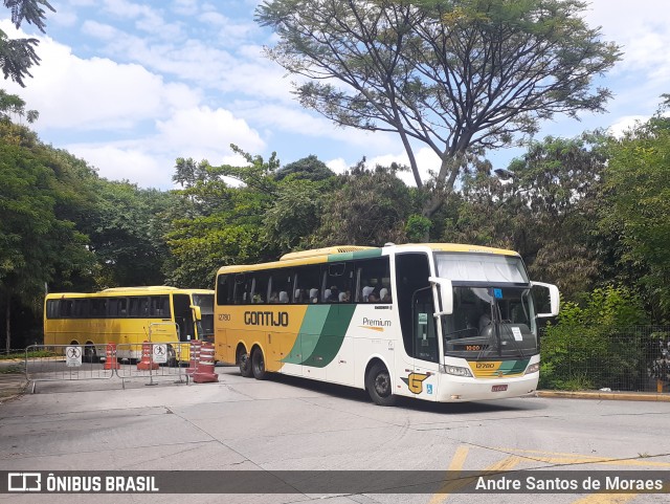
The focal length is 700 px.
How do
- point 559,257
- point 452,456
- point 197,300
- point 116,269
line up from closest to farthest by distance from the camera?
1. point 452,456
2. point 559,257
3. point 197,300
4. point 116,269

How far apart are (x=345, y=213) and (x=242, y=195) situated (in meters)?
12.2

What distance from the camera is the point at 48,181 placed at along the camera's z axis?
2848 cm

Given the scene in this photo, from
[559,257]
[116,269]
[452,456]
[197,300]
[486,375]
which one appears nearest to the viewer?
[452,456]

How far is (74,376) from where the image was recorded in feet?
71.3

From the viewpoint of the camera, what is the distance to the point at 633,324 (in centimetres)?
1803

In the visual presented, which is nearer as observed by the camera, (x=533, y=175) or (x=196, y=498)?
(x=196, y=498)

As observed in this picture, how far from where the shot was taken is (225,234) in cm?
3594

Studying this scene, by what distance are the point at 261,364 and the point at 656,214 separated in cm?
1136

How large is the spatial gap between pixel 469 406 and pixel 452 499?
8.15 metres

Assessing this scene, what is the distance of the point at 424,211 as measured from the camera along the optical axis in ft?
90.7

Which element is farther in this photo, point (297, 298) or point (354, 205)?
point (354, 205)

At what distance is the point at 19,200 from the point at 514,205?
1620 cm

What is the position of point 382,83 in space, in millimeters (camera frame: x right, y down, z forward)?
(2160, -7645, 31688)

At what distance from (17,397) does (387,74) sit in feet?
65.7

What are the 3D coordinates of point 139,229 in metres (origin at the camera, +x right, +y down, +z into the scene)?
(-12.17, -1.37, 43.53)

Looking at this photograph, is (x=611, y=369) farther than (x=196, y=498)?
Yes

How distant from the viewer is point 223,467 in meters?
8.72

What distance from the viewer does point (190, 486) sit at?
779 centimetres

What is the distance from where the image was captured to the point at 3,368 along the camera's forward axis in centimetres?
2702

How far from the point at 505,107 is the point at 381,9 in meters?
7.12

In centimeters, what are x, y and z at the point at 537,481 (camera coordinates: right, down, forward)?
(221, 250, 761)

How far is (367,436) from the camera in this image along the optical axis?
35.3 ft
